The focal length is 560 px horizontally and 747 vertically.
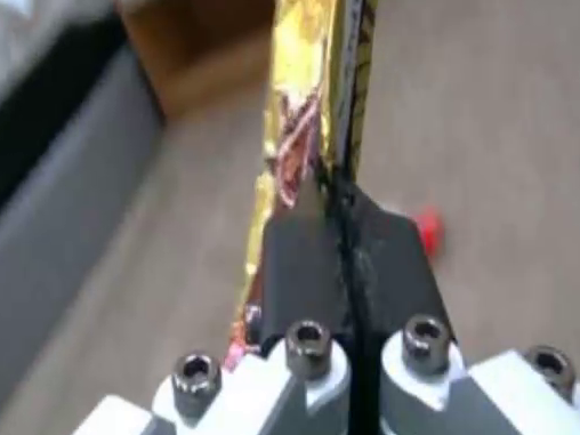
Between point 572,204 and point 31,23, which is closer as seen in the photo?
point 572,204

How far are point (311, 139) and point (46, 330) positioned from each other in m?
1.044

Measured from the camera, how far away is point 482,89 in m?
1.042

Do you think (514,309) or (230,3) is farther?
(230,3)

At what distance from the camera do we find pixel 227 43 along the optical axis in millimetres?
1594

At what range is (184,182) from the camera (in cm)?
133.0

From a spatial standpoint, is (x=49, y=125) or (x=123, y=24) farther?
(x=123, y=24)

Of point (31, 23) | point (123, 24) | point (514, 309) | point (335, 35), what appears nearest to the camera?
point (335, 35)

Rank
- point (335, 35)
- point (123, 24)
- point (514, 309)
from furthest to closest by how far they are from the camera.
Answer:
1. point (123, 24)
2. point (514, 309)
3. point (335, 35)

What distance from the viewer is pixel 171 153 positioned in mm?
1464

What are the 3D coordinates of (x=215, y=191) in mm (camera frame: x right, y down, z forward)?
(-166, -44, 1234)

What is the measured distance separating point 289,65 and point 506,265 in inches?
25.87

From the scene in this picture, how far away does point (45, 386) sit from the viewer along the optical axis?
102.0 centimetres

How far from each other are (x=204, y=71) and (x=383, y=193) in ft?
2.459

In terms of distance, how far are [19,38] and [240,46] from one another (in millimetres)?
609

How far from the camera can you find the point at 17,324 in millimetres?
1013

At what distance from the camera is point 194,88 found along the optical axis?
1513mm

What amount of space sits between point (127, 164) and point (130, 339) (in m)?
0.407

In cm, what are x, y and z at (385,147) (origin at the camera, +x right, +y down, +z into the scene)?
(18.0, -9.9, 105.5)

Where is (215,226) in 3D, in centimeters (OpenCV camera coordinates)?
(-15.2, 1.4, 113.0)

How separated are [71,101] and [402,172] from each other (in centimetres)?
73.6

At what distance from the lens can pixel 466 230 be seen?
81.6 centimetres

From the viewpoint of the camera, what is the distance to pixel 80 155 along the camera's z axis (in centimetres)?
118.6
